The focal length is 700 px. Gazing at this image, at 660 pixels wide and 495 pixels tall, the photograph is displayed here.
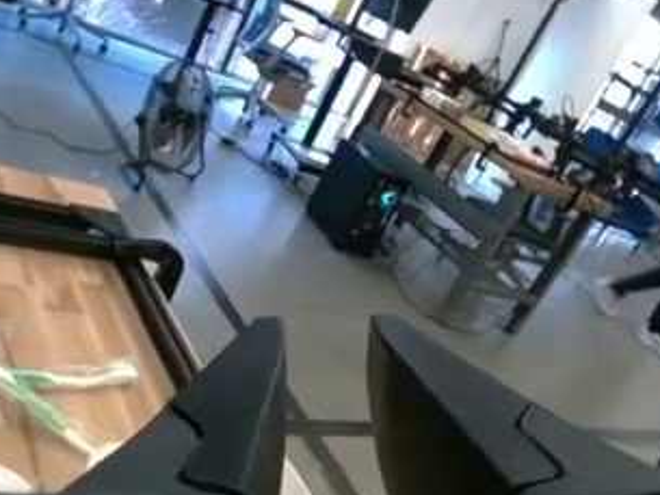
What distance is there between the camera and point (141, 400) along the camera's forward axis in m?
0.56

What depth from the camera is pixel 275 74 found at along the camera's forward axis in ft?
15.33

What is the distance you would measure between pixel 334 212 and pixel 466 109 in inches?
35.58

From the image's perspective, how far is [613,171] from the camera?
355.6 cm

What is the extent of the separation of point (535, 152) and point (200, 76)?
1764 millimetres

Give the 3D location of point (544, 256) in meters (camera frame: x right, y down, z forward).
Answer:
(1.144, 0.044, 3.905)

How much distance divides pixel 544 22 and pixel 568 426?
457.2cm

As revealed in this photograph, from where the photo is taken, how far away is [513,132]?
3888mm

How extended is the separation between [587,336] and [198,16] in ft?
10.45

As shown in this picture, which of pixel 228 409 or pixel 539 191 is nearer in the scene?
pixel 228 409

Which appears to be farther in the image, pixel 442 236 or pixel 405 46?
pixel 405 46

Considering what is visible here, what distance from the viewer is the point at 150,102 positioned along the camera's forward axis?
340.2 cm

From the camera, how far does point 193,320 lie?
2.40 metres

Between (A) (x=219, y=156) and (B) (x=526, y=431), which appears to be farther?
(A) (x=219, y=156)

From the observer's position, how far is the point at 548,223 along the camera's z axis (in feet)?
12.56

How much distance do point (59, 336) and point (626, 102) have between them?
4.29 metres

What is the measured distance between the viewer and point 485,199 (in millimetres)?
3638

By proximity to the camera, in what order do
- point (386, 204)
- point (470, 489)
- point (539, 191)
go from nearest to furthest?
point (470, 489) < point (539, 191) < point (386, 204)

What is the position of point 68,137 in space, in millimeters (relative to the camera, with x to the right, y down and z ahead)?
(-1262, -532, 3295)

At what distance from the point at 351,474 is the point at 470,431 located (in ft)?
6.93

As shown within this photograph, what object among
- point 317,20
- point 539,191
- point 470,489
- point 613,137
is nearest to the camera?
point 470,489

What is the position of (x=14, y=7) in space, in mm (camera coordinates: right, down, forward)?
(-2015, -1533, 4302)

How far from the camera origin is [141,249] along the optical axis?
728 mm
